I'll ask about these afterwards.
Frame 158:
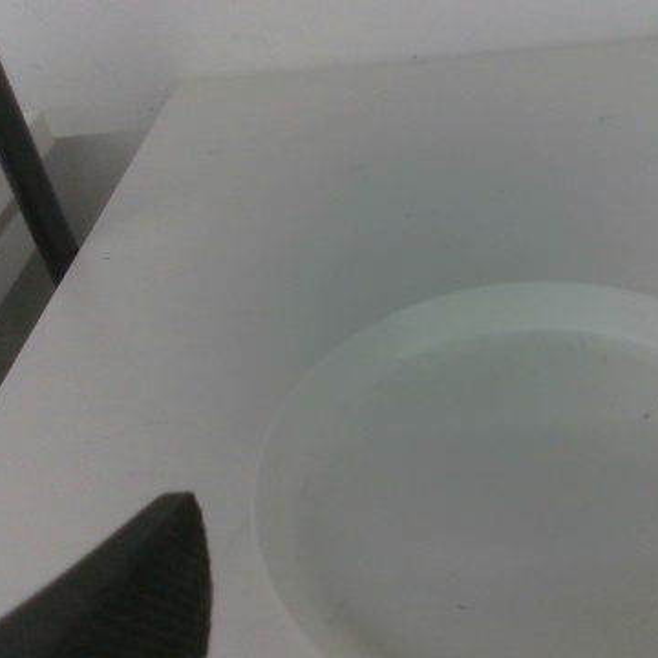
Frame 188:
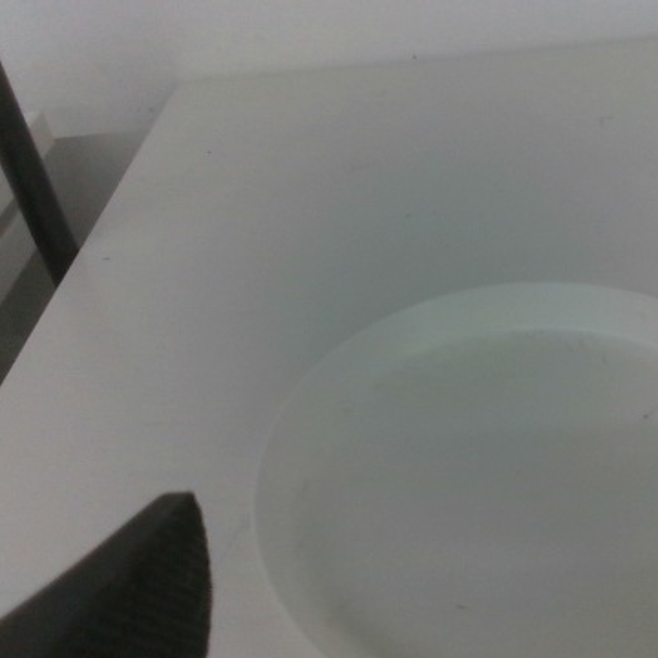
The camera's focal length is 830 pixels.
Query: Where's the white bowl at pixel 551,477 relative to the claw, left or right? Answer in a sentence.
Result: Relative to the end effector, the white bowl at pixel 551,477 falls on the right.
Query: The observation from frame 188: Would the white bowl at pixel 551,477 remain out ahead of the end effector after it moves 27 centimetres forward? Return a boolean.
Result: False
